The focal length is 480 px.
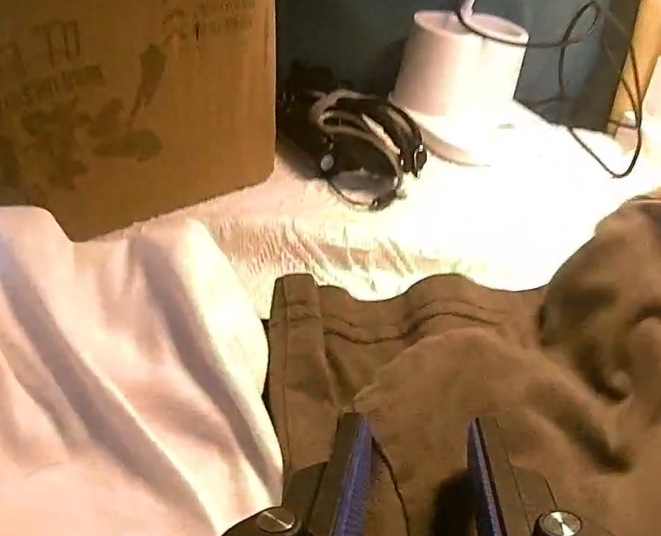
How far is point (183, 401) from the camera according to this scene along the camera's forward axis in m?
0.126

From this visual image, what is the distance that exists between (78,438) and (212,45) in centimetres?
15.3

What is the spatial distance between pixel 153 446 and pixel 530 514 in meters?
0.095

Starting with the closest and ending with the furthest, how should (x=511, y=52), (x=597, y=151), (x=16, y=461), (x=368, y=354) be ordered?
(x=16, y=461), (x=368, y=354), (x=511, y=52), (x=597, y=151)

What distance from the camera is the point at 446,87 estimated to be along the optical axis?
0.287 meters

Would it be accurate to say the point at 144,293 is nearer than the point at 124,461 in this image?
No

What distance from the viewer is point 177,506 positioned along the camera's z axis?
11.1 centimetres

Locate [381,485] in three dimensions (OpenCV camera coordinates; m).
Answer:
(0.012, 0.057, 0.117)

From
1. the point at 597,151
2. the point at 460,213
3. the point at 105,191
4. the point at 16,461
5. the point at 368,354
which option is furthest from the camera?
the point at 597,151

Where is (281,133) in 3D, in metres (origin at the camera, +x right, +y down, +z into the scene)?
(-0.031, -0.080, 0.283)

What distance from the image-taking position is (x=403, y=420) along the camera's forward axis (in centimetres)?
12.9

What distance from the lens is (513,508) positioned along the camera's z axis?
0.244 ft

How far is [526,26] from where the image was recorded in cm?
30.1

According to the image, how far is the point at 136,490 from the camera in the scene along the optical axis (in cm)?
11.4

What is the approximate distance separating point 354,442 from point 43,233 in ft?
0.392

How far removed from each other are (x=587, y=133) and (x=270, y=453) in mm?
344

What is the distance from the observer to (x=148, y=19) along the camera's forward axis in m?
0.158

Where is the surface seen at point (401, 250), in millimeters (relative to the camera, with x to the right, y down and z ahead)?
(31, -8, 212)

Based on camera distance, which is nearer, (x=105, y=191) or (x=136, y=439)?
(x=136, y=439)

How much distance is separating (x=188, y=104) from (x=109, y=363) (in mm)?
118

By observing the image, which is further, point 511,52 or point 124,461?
point 511,52

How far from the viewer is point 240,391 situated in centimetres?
12.6

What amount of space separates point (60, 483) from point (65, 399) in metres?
0.024
